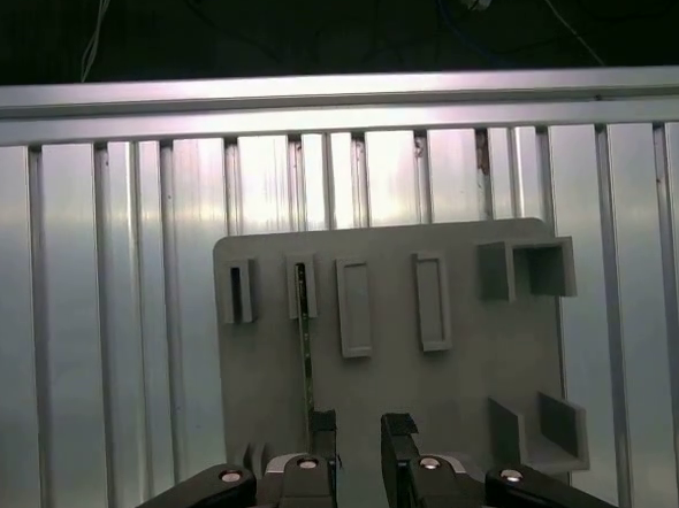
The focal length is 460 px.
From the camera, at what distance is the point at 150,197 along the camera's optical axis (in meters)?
0.278

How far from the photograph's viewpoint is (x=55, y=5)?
42.53 inches

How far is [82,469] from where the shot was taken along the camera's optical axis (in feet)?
0.880

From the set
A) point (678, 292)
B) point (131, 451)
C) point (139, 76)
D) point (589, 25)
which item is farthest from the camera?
point (589, 25)

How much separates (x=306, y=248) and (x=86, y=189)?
0.141 meters

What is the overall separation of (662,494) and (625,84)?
0.265m

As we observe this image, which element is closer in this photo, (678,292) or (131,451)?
(131,451)

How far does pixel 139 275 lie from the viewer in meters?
0.276

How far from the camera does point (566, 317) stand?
292mm

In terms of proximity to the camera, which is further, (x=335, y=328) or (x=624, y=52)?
(x=624, y=52)

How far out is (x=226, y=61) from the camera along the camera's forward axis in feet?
3.581

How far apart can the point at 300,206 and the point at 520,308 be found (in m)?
0.150

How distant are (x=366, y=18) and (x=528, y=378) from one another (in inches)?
42.06

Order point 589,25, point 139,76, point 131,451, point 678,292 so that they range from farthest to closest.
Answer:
point 589,25
point 139,76
point 678,292
point 131,451

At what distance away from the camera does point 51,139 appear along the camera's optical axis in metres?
0.274

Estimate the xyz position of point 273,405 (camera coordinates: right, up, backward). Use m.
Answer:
(-0.039, -0.090, -0.269)

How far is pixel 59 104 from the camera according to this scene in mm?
273

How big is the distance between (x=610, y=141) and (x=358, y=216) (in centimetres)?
17.3

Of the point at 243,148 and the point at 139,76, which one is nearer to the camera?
the point at 243,148

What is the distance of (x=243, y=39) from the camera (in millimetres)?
1098

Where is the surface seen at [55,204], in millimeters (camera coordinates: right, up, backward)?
(-174, 31, -274)

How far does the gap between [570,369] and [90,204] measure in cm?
31.7

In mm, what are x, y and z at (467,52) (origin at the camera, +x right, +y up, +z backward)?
(319, 503, -1138)
